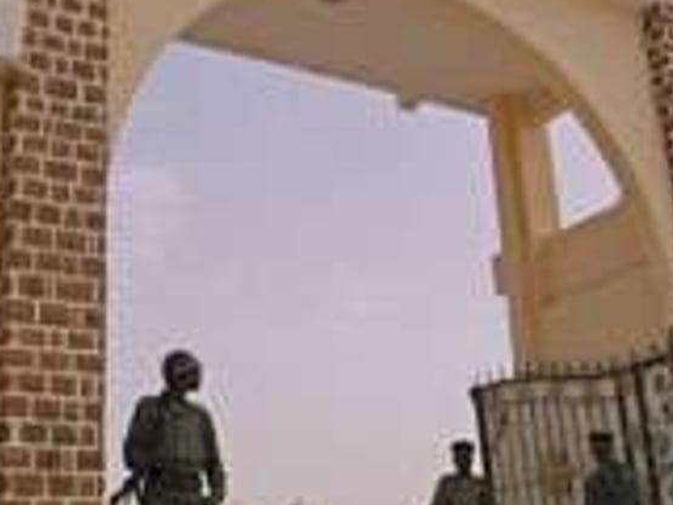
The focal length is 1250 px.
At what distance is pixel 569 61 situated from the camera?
969 centimetres

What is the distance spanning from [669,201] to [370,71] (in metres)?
2.80

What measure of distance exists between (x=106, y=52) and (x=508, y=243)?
5204 millimetres

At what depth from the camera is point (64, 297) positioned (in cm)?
671

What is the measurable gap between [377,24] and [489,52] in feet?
3.66

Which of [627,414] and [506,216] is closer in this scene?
[627,414]

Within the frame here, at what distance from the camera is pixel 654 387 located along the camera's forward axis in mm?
9445

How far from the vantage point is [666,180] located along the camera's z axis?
9.78 meters

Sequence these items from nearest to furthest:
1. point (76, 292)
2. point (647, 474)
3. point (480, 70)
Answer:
point (76, 292), point (647, 474), point (480, 70)

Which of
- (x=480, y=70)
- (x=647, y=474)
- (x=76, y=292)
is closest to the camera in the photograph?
(x=76, y=292)

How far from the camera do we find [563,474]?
31.7 feet

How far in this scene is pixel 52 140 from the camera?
6920 mm

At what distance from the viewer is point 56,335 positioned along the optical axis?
662 centimetres

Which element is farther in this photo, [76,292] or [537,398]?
[537,398]

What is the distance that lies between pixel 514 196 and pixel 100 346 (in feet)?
18.8

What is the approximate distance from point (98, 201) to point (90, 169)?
0.19 meters

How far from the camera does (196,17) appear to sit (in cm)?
797

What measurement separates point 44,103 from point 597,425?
5.02 metres

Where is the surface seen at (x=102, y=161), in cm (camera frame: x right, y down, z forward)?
(-133, -52, 705)

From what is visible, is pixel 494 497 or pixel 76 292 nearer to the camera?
pixel 76 292

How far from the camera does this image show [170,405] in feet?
22.3

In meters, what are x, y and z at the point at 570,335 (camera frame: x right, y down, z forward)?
(1.99, 0.70, 10.82)

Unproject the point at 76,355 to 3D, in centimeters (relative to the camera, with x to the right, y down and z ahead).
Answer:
(-139, 55, 665)
